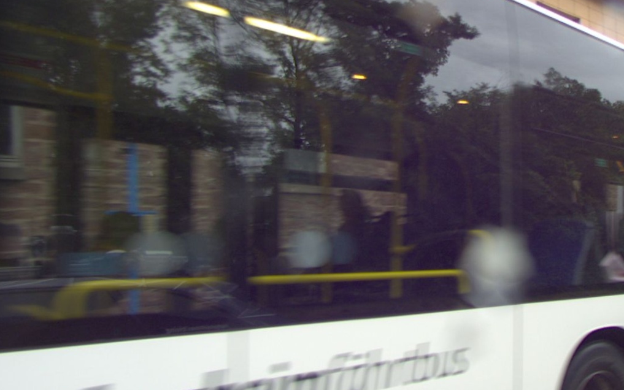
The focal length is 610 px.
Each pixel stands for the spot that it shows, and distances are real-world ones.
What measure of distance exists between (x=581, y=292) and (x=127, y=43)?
8.35ft

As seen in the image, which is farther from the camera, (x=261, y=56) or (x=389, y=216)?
(x=389, y=216)

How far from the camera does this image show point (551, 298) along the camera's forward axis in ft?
9.75

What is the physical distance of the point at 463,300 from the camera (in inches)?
134

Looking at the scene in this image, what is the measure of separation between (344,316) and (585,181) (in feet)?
7.08

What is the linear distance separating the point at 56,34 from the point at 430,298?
317 cm

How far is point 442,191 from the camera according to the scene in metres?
5.97

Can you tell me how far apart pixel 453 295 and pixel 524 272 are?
71 cm

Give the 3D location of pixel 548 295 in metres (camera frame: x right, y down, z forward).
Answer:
(1.19, 0.49, 2.92)

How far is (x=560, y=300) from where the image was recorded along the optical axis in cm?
301

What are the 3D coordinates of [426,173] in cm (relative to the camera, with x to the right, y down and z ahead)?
(89, -16, 468)

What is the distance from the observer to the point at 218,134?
4.73 m

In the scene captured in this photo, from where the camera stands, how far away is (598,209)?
349cm

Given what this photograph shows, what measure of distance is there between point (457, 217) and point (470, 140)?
0.77 metres

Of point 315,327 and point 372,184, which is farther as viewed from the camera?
point 372,184

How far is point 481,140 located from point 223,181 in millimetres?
4357

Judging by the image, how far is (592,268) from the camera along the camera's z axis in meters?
3.52

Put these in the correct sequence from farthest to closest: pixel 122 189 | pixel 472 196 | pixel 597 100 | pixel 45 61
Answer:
pixel 472 196 → pixel 122 189 → pixel 45 61 → pixel 597 100

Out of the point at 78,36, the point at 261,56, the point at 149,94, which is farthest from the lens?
the point at 149,94

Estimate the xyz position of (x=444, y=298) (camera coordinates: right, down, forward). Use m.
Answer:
(0.83, 0.62, 3.72)

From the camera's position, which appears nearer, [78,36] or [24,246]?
[24,246]

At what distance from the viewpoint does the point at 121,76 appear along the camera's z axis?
3969 mm

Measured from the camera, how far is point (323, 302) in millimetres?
4981
